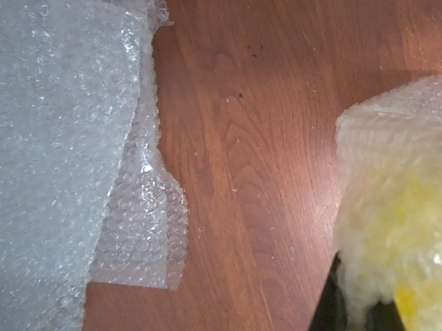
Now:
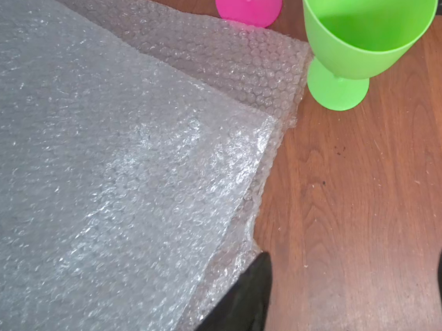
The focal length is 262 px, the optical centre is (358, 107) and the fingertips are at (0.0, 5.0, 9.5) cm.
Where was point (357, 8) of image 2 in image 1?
out of view
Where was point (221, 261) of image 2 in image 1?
[125, 195]
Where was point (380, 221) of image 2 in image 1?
[319, 135]
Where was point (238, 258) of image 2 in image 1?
[141, 191]
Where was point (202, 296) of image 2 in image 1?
[115, 230]
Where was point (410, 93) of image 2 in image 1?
out of view
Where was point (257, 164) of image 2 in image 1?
[137, 80]
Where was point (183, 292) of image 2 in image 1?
[90, 228]
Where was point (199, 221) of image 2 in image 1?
[87, 154]
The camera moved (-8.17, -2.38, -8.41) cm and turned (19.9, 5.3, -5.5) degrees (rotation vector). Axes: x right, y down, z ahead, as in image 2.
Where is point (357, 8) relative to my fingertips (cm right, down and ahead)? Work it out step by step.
In image 1: out of view, so can't triangulate
Depth ~ 22.3 cm
Right of the camera ~ -0.1 cm
Down from the camera ~ -7.9 cm
From the fingertips = (right, down, depth) - fingertips = (-0.1, -7.9, 22.3) - (0.0, 5.0, 9.5) = (-0.1, -12.9, 12.8) cm
Would closing now pinch that exact spot? no
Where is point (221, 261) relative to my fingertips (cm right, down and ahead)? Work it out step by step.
In image 1: (125, 195)
Lens distortion: small
With the camera's turn undone = (125, 195) rotated by (-19.9, -5.3, 5.5) degrees = (6, 298)
Parallax in x = 6 - 221 = -215 px
Pixels from centre = 6 - 358 = -352 px
Depth = (focal length * move right - pixels from centre * move ahead) / parallax = (262 * (-8.17) - (-352) * (-8.41)) / (-215) = (-2140.54 - 2960.32) / (-215) = -5100.86 / (-215) = 23.7 cm
Right of the camera ~ -12.4 cm
Down from the camera ~ 13.1 cm
From the fingertips = (right, down, depth) - fingertips = (-12.4, 13.1, 23.7) - (0.0, 5.0, 9.5) = (-12.4, 8.1, 14.2) cm
Would closing now pinch that exact spot? no
